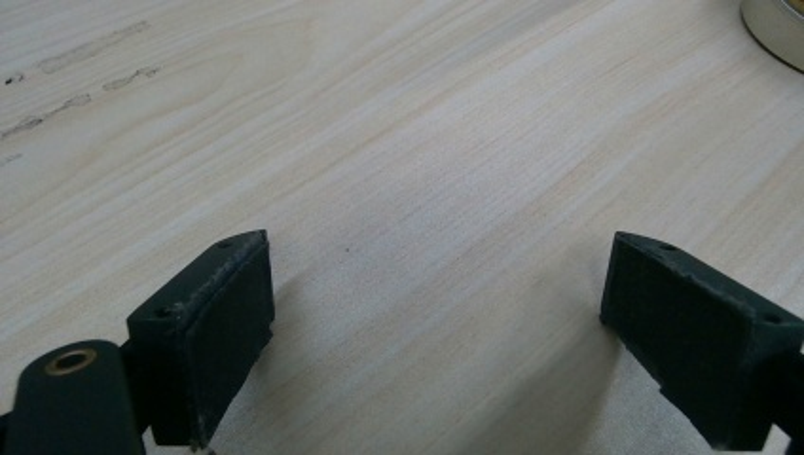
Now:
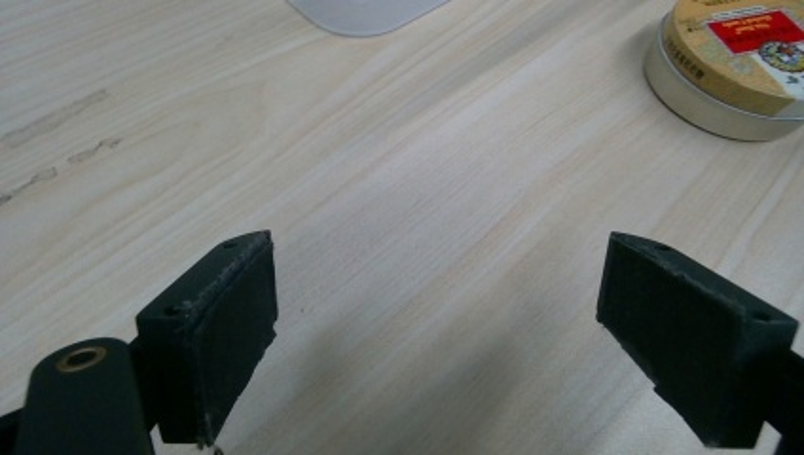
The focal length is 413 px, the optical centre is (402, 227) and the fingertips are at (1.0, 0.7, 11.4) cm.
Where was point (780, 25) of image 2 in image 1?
out of view
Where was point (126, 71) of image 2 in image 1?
[169, 4]
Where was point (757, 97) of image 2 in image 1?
out of view
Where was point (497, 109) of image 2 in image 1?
[571, 50]
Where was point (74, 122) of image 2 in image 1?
[113, 51]
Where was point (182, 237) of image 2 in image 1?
[218, 168]
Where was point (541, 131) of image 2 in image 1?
[622, 75]
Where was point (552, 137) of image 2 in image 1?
[635, 82]
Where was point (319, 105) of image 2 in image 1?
[371, 41]
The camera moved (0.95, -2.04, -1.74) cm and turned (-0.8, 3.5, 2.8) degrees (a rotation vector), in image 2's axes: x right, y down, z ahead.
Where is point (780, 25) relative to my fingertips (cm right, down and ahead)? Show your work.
Same point in image 1: out of view, so can't triangulate
Depth by eye ≈ 16.3 cm
Right of the camera = (x - centre x) * depth / focal length = (780 - 402) * 16.3 / 413 = 14.9 cm
Down from the camera = (y - centre y) * depth / focal length = (25 - 227) * 16.3 / 413 = -8.0 cm
From the fingertips = (right, down, depth) - fingertips = (14.9, -8.0, 16.3) - (1.0, 0.7, 11.4) = (13.9, -8.7, 4.9) cm
Is that point where the fingertips would close? no
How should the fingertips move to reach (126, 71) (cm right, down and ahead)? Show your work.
Same point in image 1: (169, 4)
Lens distortion: small
Corrected for the turn = (169, 4) rotated by (0.8, -3.5, -2.8) degrees = (121, 1)
Parallax in y = 1 - 71 = -70 px
Pixels from centre = 1 - 227 = -226 px
Depth = (focal length * move down - pixels from centre * move ahead) / parallax = (413 * (-2.04) - (-226) * (-1.74)) / (-70) = (-842.52 - 393.24) / (-70) = -1235.76 / (-70) = 17.7 cm
Right of the camera ≈ -12.0 cm
Down from the camera ≈ -6.8 cm
From the fingertips = (right, down, depth) - fingertips = (-12.0, -6.8, 17.7) - (1.0, 0.7, 11.4) = (-13.0, -7.5, 6.3) cm
Is that point where the fingertips would close? no
